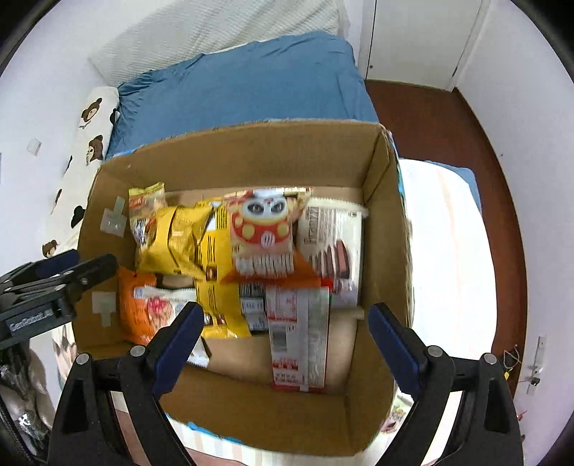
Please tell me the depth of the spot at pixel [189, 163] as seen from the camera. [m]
I'd say 0.210 m.
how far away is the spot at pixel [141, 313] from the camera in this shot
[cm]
Depth: 22.7 cm.
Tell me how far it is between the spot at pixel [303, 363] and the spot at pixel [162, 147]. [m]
Around 0.255 m.
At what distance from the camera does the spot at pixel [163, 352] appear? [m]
0.066 m, roughly.
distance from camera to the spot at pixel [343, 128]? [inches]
5.9 in from the camera.
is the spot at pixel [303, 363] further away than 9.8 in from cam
Nope
